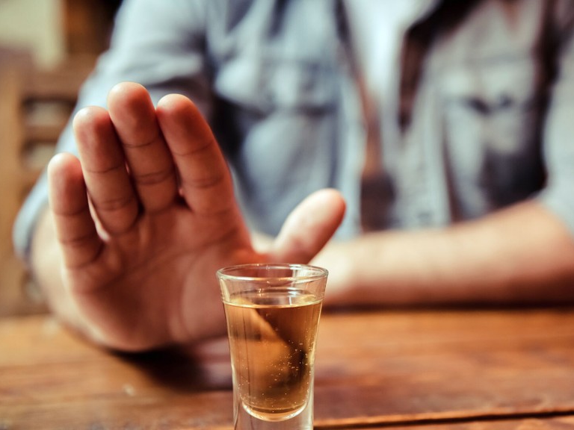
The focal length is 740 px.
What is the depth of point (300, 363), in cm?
31.6
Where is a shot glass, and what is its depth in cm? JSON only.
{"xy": [272, 342], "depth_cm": 30.9}
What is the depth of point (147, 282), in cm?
38.3
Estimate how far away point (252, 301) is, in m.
0.31
